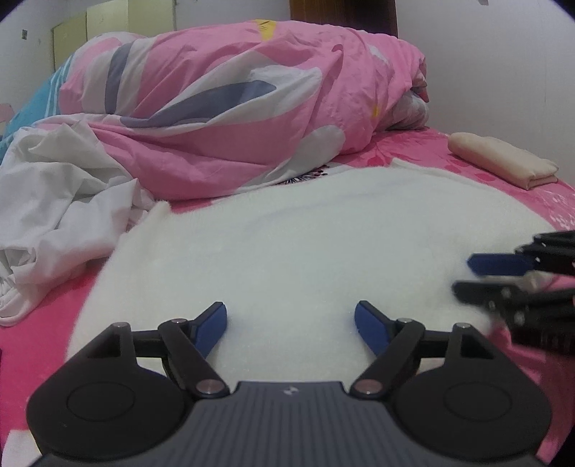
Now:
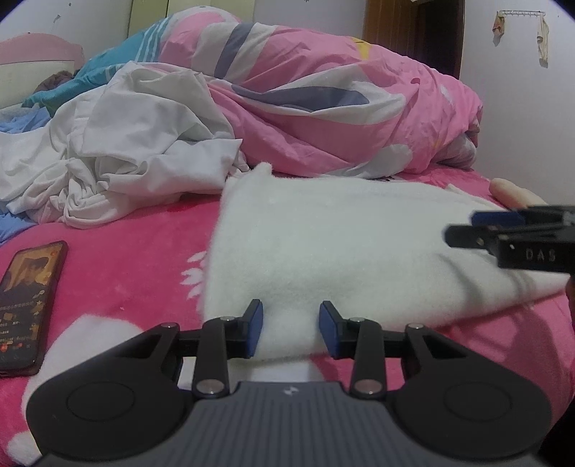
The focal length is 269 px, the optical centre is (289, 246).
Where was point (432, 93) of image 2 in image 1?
[360, 57]
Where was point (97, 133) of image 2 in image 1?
[0, 222]
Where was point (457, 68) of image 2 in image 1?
[394, 26]
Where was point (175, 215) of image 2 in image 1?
[77, 294]
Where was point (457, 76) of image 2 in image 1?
[393, 32]
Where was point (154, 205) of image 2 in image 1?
[63, 283]
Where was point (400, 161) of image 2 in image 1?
[331, 146]
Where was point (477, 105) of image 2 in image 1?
[418, 57]
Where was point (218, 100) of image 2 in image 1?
[108, 141]
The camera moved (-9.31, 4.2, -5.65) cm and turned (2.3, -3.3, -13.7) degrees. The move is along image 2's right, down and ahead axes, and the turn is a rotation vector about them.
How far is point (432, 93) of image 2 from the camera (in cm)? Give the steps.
Match in image 1: (360, 57)
Lens distortion: too large to triangulate
Depth by eye ~ 60.3 cm
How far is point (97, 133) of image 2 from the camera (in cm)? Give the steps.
Match in image 1: (0, 222)
Lens distortion: too large to triangulate
Depth by eye ~ 27.3 cm
